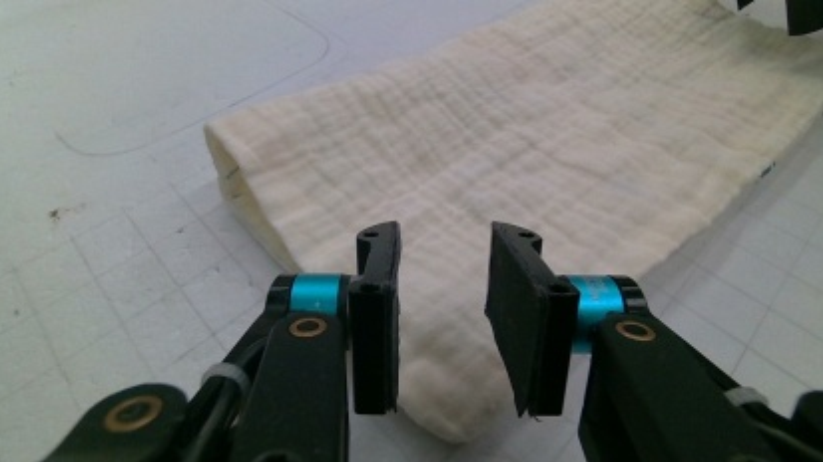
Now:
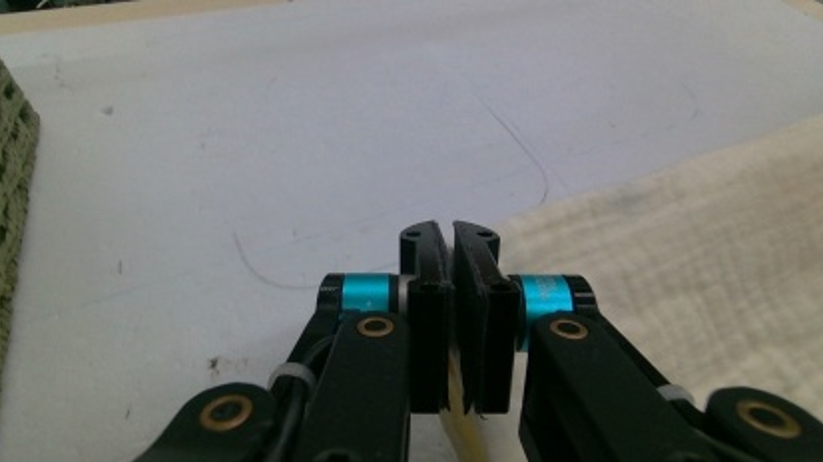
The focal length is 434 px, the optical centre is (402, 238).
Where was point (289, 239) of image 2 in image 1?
[109, 125]
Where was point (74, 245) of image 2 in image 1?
out of view
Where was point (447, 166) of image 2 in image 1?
[243, 49]
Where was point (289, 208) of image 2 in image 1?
[105, 106]
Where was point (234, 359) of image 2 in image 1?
[72, 206]
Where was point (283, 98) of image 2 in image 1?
[85, 36]
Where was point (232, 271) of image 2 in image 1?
[59, 156]
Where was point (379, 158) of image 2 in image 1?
[182, 57]
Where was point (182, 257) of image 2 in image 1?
[8, 159]
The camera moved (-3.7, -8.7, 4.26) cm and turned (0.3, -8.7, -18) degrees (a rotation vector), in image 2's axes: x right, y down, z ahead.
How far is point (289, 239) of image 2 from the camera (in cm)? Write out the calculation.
In image 1: (109, 125)
Lens distortion: small
Corrected for the turn = (109, 125) rotated by (-0.3, 8.7, 18) degrees = (239, 67)
Disparity in y = 67 - 239 = -172 px
Pixels from centre = 67 - 238 = -171 px
Depth = (focal length * move down - pixels from centre * move ahead) / disparity = (434 * (-8.7) - (-171) * 4.26) / (-172) = (-3775.8 - (-728.46)) / (-172) = -3047.34 / (-172) = 17.7 cm
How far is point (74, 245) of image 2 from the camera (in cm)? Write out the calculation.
In image 1: out of view, so can't triangulate
Depth: about 16.5 cm
